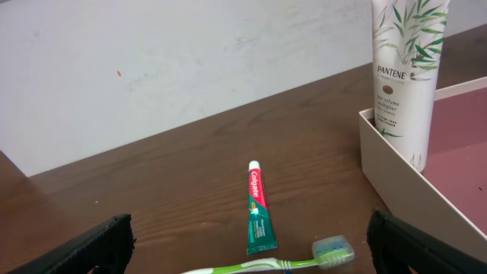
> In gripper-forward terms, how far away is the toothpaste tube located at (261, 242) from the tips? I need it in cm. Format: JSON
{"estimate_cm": 12.4}
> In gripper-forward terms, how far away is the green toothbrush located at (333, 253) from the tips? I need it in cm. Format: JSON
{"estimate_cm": 9.2}
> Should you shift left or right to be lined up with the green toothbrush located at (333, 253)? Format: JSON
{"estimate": "right"}
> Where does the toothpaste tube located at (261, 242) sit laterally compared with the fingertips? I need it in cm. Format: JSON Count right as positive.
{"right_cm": 1.8}
